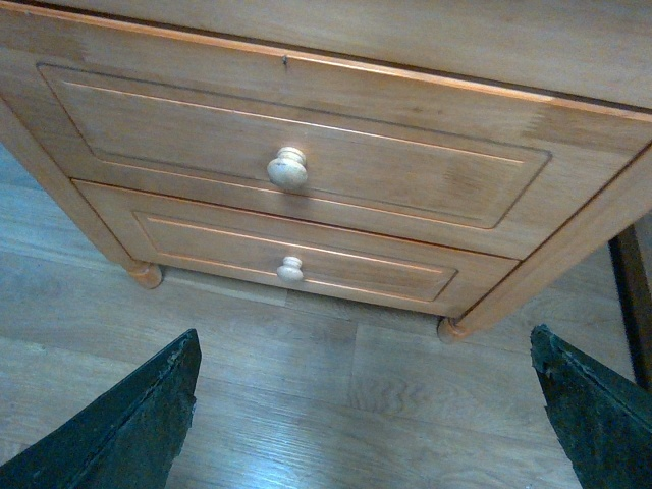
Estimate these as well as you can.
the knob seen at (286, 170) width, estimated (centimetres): 2
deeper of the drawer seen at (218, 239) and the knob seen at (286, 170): drawer
